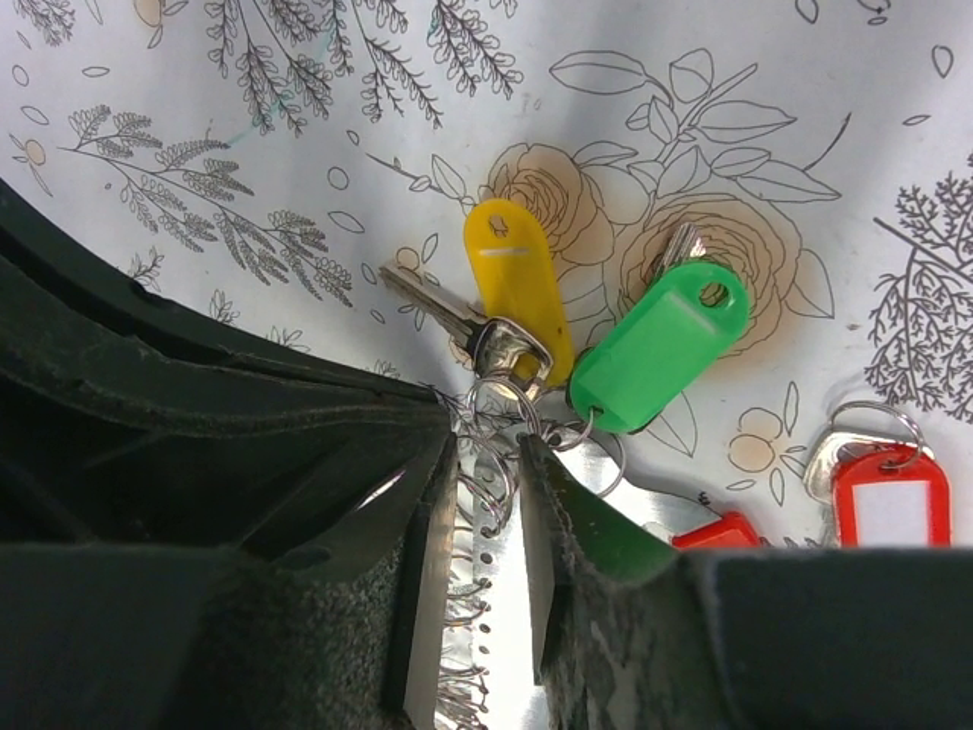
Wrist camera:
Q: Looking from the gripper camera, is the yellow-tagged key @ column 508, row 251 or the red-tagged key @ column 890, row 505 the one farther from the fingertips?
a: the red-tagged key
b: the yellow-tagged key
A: a
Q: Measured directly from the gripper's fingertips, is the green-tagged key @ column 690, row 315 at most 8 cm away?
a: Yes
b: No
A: a
